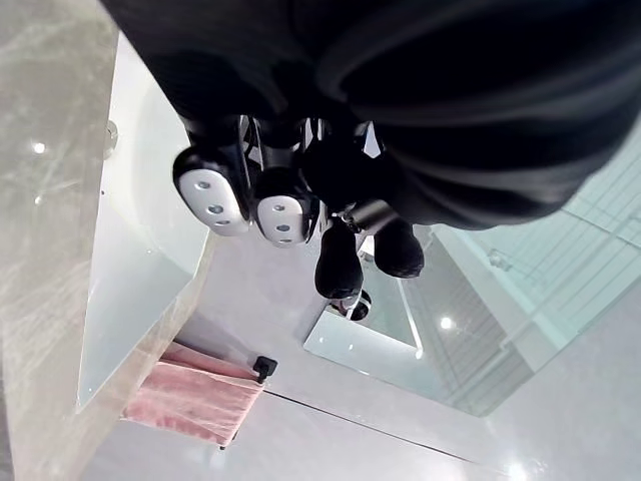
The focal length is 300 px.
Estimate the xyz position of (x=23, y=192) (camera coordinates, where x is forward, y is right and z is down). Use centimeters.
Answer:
(12.5, -12.9, -2.4)

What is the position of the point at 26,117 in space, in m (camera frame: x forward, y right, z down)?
(0.110, -0.113, -0.050)

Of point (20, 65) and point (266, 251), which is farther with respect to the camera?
point (266, 251)

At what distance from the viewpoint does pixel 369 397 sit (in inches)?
33.78

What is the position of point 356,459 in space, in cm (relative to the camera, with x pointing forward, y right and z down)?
(91.1, 8.0, 63.2)

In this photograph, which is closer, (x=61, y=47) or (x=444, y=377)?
(x=61, y=47)

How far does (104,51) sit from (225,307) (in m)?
0.733

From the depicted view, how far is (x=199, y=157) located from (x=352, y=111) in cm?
4.3

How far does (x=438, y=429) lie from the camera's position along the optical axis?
89.2 centimetres

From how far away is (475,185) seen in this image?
64 mm

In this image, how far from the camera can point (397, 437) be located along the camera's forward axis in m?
0.895

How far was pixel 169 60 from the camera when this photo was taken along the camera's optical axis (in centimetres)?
6.4

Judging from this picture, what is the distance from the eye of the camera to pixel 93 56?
12.3cm

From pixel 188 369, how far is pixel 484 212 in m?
0.868

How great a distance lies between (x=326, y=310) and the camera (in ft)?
2.626

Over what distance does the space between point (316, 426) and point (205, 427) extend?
0.997 feet

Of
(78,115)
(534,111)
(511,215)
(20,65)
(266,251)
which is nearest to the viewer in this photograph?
(534,111)

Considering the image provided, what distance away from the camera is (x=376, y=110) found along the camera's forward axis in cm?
6.2

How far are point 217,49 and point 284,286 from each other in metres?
0.740

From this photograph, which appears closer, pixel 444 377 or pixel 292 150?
pixel 292 150

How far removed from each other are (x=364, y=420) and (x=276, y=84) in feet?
3.183

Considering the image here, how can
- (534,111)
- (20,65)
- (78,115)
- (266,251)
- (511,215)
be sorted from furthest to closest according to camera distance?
(266,251) > (78,115) > (20,65) > (511,215) > (534,111)

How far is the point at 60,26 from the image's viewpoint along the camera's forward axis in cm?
10.4
